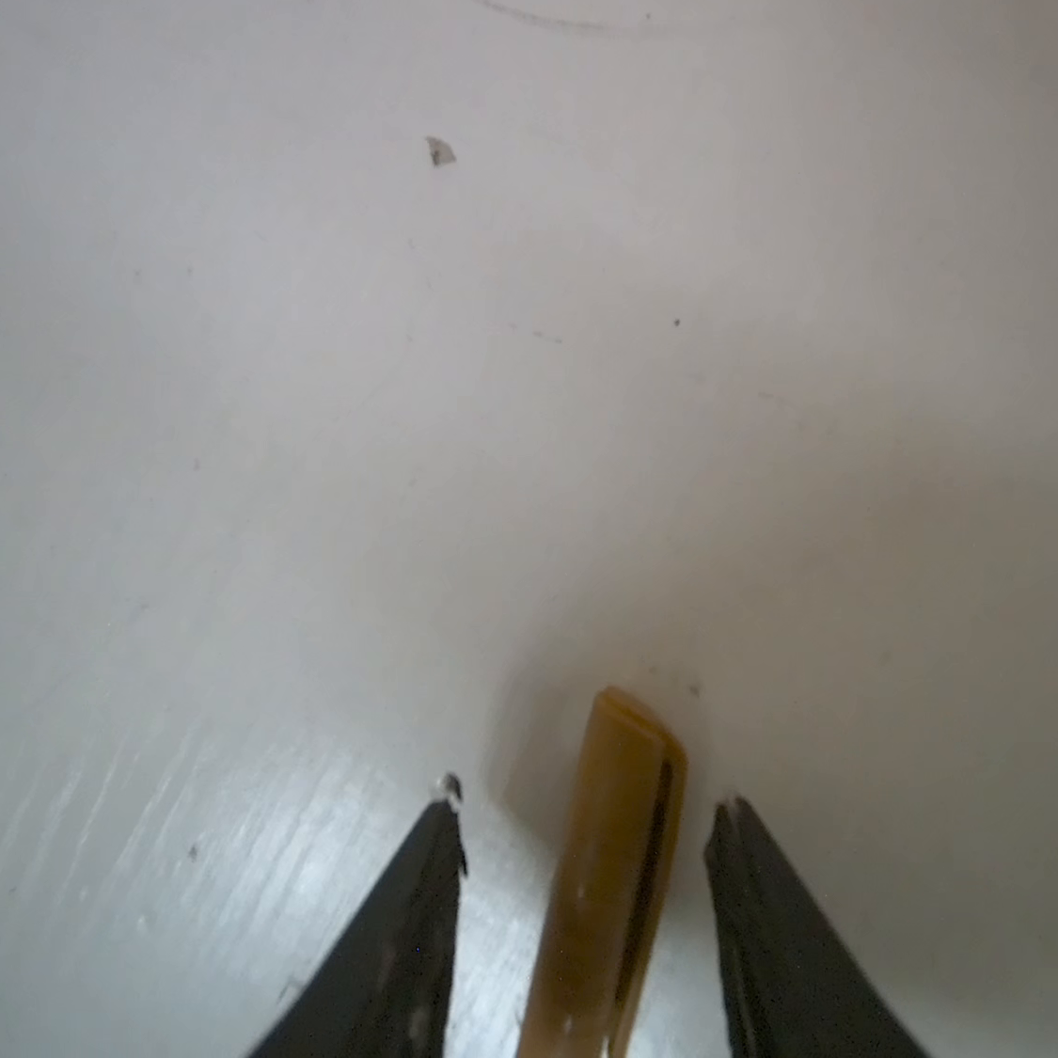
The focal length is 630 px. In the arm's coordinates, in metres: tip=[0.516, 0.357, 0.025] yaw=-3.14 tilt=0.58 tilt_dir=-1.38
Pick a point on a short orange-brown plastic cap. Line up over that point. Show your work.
Short orange-brown plastic cap: at (611, 858)
Spot straight below the gripper: (581, 826)
Error right in the picture ≈ 0.005 m
Error up in the picture ≈ -0.004 m
Picture right, in the arm's axes = (cos(yaw), sin(yaw)) = (cos(-3.14), sin(-3.14)) = (-1.000, -0.002)
Picture up, in the arm's axes = (-sin(yaw), cos(yaw)) = (0.002, -1.000)
Move = error right × picture right + error up × picture up = 0.005 × (-1.000, -0.002) + (-0.004) × (0.002, -1.000) = (-0.005, 0.004) m
Target = tip + move = (0.516, 0.357) + (-0.005, 0.004) = (0.511, 0.361) m
Length of the move = √((-0.005)² + 0.004²) = 0.006 m
Lined up already (within 0.02 m)? 0.006 < 0.02, so yes
